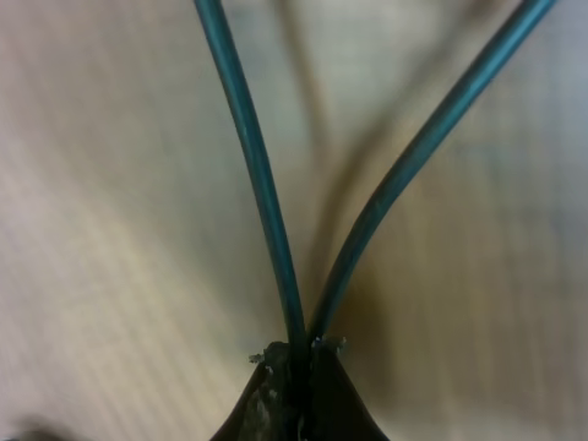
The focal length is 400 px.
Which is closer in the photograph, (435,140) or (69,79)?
(435,140)

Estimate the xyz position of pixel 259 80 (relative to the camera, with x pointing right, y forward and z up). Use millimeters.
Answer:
(-7, 85, 30)

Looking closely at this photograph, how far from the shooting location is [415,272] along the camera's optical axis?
0.089 m

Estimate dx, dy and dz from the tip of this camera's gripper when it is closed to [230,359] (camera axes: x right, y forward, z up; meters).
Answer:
(-0.022, 0.022, -0.006)

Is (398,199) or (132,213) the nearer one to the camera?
(398,199)

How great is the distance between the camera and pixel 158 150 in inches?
3.93

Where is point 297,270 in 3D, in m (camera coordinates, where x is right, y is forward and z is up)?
(0.001, 0.099, -0.012)

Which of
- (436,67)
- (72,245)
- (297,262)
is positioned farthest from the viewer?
(72,245)

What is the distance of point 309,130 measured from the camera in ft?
0.281

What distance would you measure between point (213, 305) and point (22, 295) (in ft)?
0.249

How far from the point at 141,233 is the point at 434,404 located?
9.0 cm

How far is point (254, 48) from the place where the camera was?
0.273ft

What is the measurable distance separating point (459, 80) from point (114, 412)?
0.505 ft

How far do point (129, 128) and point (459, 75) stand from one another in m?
0.077

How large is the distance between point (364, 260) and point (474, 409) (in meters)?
0.048

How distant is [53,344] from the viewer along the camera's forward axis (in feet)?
0.470

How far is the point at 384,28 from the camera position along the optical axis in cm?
7.4

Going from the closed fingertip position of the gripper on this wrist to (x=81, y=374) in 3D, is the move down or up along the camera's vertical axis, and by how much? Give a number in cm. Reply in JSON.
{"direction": "down", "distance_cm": 2.1}

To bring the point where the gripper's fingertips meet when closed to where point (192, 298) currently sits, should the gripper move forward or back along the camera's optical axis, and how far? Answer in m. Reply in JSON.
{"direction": "forward", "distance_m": 0.019}

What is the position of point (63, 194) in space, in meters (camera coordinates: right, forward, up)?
(-0.066, 0.116, 0.008)

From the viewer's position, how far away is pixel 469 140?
76 millimetres

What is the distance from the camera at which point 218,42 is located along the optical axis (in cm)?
8.2

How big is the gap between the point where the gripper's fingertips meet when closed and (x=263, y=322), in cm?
1.9

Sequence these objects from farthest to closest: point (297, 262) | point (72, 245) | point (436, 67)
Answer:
point (72, 245), point (297, 262), point (436, 67)

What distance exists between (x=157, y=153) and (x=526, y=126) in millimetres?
82

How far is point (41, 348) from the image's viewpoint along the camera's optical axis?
0.147 m
